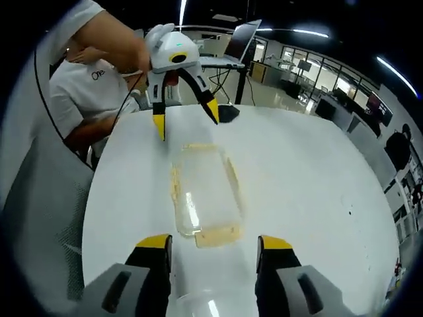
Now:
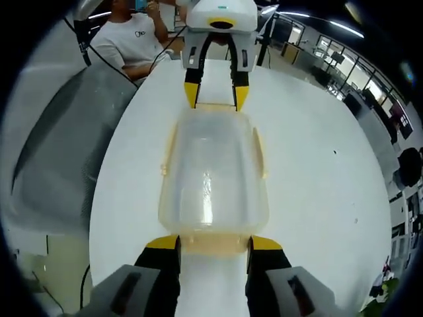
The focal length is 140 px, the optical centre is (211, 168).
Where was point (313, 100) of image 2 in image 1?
[313, 141]
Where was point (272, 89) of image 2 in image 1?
[272, 147]
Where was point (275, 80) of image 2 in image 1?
[269, 126]
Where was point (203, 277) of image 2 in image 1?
out of view
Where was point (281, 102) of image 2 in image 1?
[289, 168]
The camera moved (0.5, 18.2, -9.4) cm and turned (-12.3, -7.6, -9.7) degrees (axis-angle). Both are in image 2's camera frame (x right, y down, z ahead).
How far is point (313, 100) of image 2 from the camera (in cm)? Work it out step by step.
In image 1: (313, 141)
Lens distortion: too large to triangulate
Estimated depth ≈ 42.3 cm
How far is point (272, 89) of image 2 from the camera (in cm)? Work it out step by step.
In image 1: (272, 147)
Lens distortion: too large to triangulate
Estimated depth ≈ 39.3 cm
